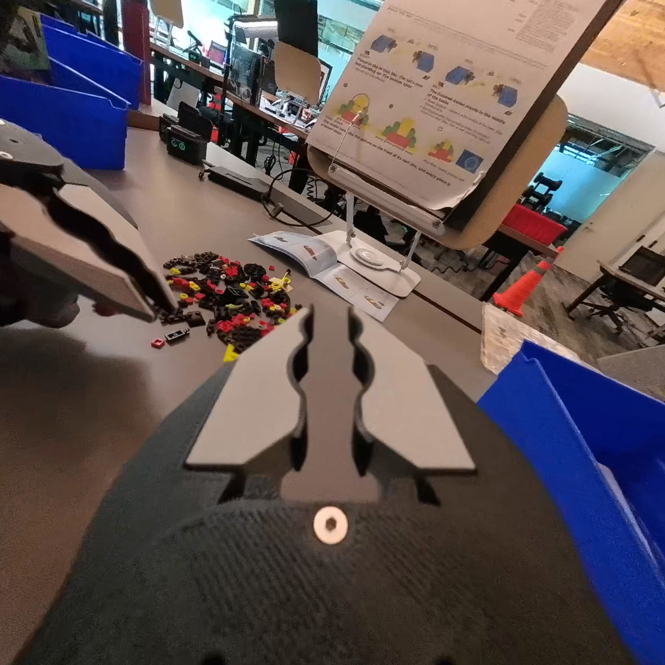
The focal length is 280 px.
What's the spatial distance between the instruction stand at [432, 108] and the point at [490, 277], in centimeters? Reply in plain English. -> The distance of the instruction stand at [432, 108] from the point at [490, 277] is about 377.5 cm.
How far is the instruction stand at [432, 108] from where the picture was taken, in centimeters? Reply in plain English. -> Measured from the camera, the instruction stand at [432, 108] is 41.7 cm away.
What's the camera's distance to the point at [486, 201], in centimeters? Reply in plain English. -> The range from the camera to the point at [486, 201] is 40.9 cm.
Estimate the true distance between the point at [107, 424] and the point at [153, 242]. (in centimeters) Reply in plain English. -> A straight line from the point at [107, 424] to the point at [153, 242] would be 26.5 cm long.
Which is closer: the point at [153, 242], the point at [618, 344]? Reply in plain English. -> The point at [153, 242] and the point at [618, 344] differ in depth, and the closer of them is the point at [153, 242].
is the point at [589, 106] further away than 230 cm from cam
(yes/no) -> yes
